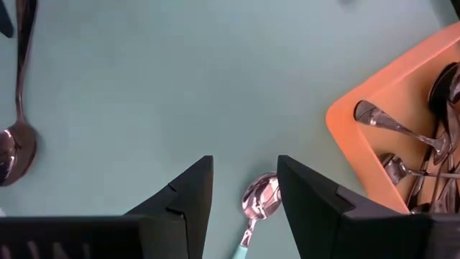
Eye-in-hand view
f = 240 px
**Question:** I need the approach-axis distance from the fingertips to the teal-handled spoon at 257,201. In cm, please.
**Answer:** 9.5 centimeters

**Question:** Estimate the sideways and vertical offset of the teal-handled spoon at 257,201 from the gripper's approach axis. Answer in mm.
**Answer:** Right by 17 millimeters / down by 93 millimeters

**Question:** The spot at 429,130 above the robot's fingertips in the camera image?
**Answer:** Yes

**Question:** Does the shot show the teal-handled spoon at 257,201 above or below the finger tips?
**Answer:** Below

